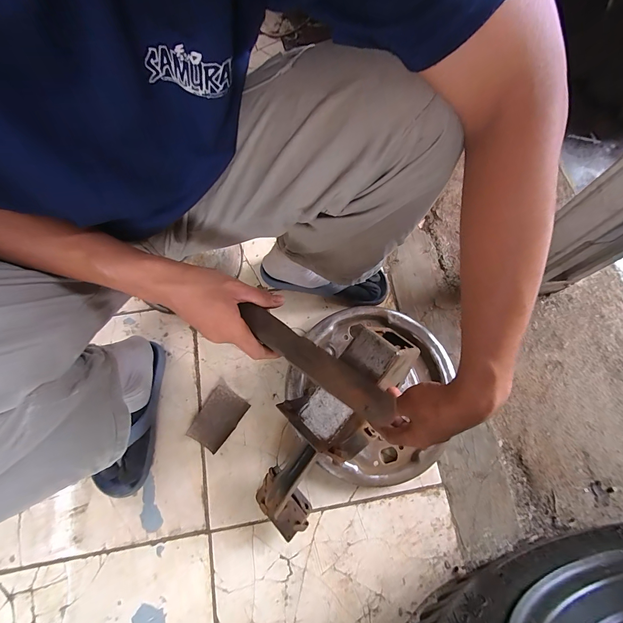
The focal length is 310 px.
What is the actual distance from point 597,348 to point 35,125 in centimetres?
89.2

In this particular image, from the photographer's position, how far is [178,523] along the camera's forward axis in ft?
1.72

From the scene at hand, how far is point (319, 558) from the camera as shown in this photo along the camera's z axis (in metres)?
0.51

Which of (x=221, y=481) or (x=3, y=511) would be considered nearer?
(x=3, y=511)

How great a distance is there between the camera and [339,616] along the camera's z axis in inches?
19.14

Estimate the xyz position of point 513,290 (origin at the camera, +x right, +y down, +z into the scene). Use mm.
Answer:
(151, -16, 234)

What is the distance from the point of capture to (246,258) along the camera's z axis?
67.8 centimetres

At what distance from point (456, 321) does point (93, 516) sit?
0.74m

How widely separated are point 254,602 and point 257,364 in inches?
14.51

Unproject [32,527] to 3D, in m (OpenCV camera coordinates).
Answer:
(-0.462, 0.358, 0.520)

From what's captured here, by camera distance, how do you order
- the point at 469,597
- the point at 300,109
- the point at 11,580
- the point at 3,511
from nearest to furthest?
the point at 300,109 < the point at 3,511 < the point at 469,597 < the point at 11,580

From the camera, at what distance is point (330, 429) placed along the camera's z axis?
35.6cm

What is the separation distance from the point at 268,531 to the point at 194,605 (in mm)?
147

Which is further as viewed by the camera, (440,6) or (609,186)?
(609,186)

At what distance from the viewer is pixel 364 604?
0.49 metres

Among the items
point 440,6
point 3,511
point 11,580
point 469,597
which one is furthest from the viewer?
point 11,580

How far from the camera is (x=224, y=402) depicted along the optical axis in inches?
22.78

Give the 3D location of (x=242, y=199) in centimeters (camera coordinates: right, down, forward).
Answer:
(-7.2, -11.7, 32.7)

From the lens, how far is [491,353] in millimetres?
253

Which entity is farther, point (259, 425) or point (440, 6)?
point (259, 425)

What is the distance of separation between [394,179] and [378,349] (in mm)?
181

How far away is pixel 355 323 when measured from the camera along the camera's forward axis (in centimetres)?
59.8

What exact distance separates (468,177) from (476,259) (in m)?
0.06
